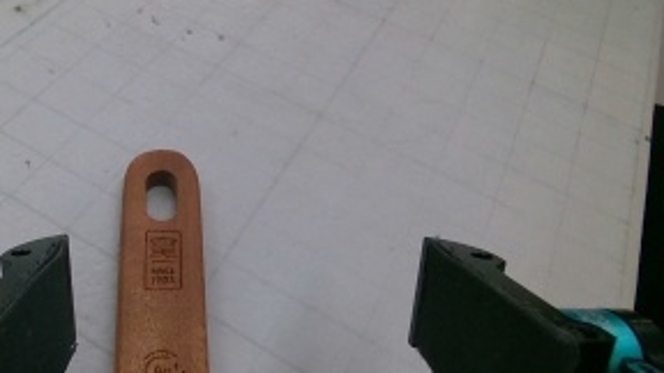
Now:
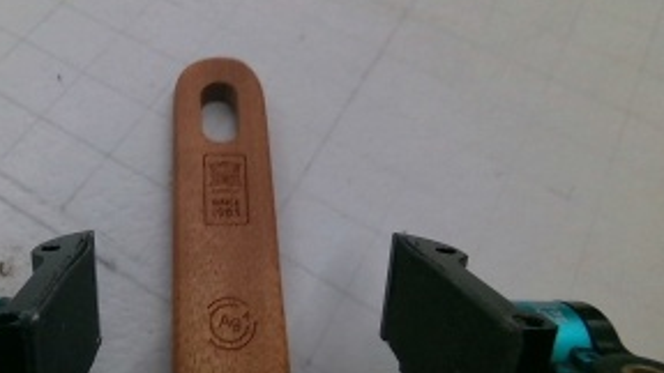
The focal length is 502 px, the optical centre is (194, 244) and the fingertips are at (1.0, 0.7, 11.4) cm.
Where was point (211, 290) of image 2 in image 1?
[147, 344]
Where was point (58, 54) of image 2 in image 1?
[28, 142]
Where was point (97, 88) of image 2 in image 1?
[60, 172]
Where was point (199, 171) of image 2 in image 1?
[142, 245]
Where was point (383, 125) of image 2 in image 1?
[299, 207]
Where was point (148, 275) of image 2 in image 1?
[96, 332]
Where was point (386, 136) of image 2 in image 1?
[301, 217]
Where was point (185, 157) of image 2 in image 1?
[131, 233]
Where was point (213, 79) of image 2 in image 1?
[157, 167]
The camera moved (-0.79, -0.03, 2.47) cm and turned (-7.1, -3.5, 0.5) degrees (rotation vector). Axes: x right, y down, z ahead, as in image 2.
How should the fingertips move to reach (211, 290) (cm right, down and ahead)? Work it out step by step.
Match in image 1: (147, 344)
Lens distortion: small
With the camera's turn undone = (147, 344) rotated by (7.1, 3.5, -0.5) degrees = (179, 281)
Parallax in x = 179 - 211 = -32 px
Pixels from centre = 179 - 194 = -15 px
Depth = (focal length * move right - pixels from centre * move ahead) / parallax = (502 * (-0.79) - (-15) * 2.47) / (-32) = (-396.58 - (-37.05)) / (-32) = -359.53 / (-32) = 11.2 cm
Right of the camera = (x - centre x) * depth / focal length = (211 - 194) * 11.2 / 502 = 0.4 cm
Down from the camera = (y - centre y) * depth / focal length = (290 - 244) * 11.2 / 502 = 1.0 cm
From the fingertips = (right, down, depth) - fingertips = (0.4, 1.0, 11.2) - (1.0, 0.7, 11.4) = (-0.6, 0.3, -0.2) cm
If I closed now, would that point be between the fingertips? yes
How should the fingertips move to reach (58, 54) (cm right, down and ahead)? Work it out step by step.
Match in image 1: (28, 142)
Lens distortion: small
With the camera's turn undone = (28, 142) rotated by (7.1, 3.5, -0.5) degrees = (55, 79)
Parallax in y = 79 - 54 = 25 px
Pixels from centre = 79 - 244 = -165 px
Depth = (focal length * move down - pixels from centre * move ahead) / parallax = (502 * (-0.03) - (-165) * 2.47) / 25 = (-15.06 - (-407.55)) / 25 = 392.49 / 25 = 15.7 cm
Right of the camera = (x - centre x) * depth / focal length = (58 - 194) * 15.7 / 502 = -4.3 cm
Down from the camera = (y - centre y) * depth / focal length = (54 - 244) * 15.7 / 502 = -5.9 cm
From the fingertips = (right, down, depth) - fingertips = (-4.3, -5.9, 15.7) - (1.0, 0.7, 11.4) = (-5.3, -6.6, 4.3) cm
If I closed now, would that point be between the fingertips? no
